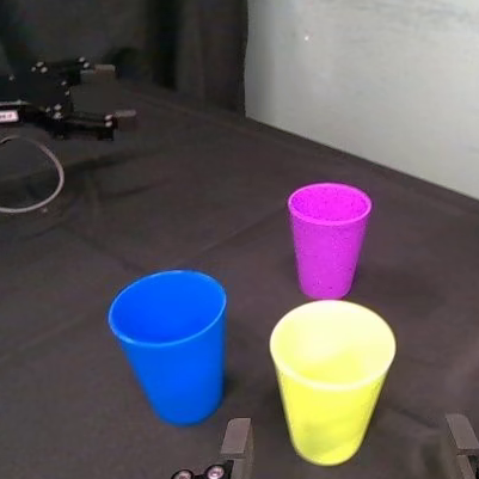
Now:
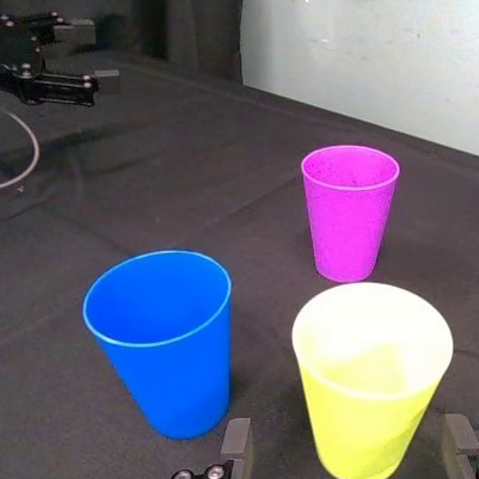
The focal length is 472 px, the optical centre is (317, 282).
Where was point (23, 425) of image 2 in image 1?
[51, 411]
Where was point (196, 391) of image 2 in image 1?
[195, 383]
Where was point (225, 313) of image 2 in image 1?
[220, 322]
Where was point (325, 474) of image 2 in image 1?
[298, 456]
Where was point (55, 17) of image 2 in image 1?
[82, 62]
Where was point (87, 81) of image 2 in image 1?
[109, 121]
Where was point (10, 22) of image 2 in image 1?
[44, 68]
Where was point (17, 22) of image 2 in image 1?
[50, 67]
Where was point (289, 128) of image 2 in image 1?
[285, 159]
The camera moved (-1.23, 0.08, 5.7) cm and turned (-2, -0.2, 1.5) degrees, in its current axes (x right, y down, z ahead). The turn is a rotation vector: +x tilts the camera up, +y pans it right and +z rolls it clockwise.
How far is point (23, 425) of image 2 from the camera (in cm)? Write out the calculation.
In image 1: (51, 411)
Lens distortion: small
With the camera's turn undone = (51, 411) rotated by (2, 0.2, -1.5) degrees = (59, 400)
Disparity in x = 59 - 23 = 36 px
Pixels from centre = 59 - 317 = -258 px
Depth = (focal length * move right - pixels from centre * move ahead) / disparity = (472 * (-1.23) - (-258) * 5.7) / 36 = (-580.56 - (-1470.6)) / 36 = 890.04 / 36 = 24.7 cm
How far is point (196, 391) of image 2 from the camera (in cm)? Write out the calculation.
In image 1: (195, 383)
Lens distortion: small
With the camera's turn undone = (195, 383) rotated by (2, 0.2, -1.5) degrees = (200, 369)
Disparity in y = 369 - 391 = -22 px
Pixels from centre = 369 - 282 = 87 px
Depth = (focal length * move down - pixels from centre * move ahead) / disparity = (472 * 0.08 - 87 * 5.7) / (-22) = (37.76 - 495.9) / (-22) = -458.14 / (-22) = 20.8 cm
